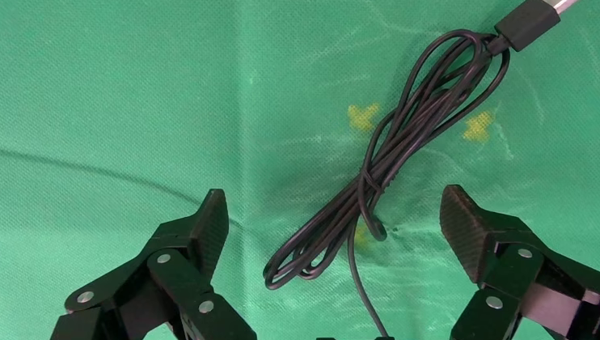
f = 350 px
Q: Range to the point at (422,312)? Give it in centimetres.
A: Its depth is about 19.0 centimetres.
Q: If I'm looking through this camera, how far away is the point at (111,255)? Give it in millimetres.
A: Maybe 196 millimetres.
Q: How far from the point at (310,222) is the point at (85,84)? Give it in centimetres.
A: 12.6 centimetres
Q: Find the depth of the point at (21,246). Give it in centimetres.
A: It's 19.6 centimetres away.
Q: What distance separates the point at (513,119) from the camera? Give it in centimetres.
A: That's 15.8 centimetres.
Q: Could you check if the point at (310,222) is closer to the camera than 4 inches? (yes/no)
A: no
